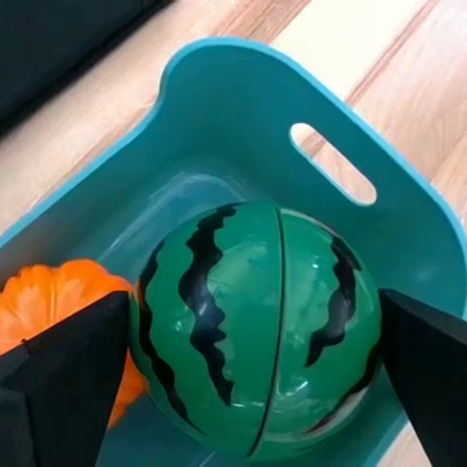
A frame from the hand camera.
Prompt: Quick check: width of the striped watermelon ball?
Response: 5.5 centimeters.

Prompt: The striped watermelon ball at (256, 315) to the teal tupperware at (210, 155), how far?
Response: 8.9 centimeters.

Prompt: Could you figure out which of the teal tupperware and the striped watermelon ball is farther away?
Response: The teal tupperware.

